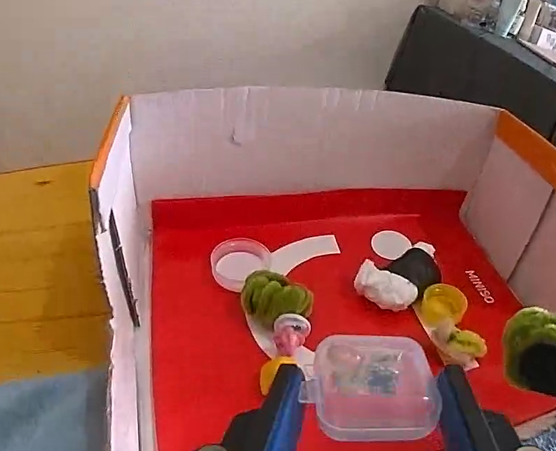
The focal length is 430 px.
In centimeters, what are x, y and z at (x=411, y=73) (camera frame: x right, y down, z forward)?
(39.7, -48.8, 124.8)

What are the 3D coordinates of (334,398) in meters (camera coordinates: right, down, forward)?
(0.013, 0.044, 0.102)

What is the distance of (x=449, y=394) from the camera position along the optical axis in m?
0.10

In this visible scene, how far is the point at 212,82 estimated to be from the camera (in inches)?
48.89

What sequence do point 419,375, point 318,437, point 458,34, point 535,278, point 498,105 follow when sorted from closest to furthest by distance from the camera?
1. point 419,375
2. point 318,437
3. point 535,278
4. point 498,105
5. point 458,34

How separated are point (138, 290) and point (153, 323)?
2.4 centimetres

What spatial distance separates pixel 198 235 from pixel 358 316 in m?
0.13

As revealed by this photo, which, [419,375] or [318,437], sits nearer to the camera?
[419,375]

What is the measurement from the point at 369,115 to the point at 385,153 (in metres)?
0.04

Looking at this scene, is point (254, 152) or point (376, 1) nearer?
point (254, 152)

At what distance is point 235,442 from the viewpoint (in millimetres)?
84

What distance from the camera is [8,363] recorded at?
0.740ft

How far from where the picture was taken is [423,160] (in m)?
0.32

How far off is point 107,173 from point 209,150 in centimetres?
10.7

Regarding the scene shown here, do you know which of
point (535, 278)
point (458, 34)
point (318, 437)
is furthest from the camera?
point (458, 34)

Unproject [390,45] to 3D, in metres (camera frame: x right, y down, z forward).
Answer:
(0.338, -0.597, 1.285)

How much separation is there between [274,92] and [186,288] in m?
0.14

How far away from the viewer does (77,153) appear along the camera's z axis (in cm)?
126.1

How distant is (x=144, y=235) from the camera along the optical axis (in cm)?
30.1

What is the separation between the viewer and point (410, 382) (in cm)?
10.7

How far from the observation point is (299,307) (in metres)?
0.24

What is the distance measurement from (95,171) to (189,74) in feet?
3.71

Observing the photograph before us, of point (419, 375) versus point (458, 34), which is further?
point (458, 34)
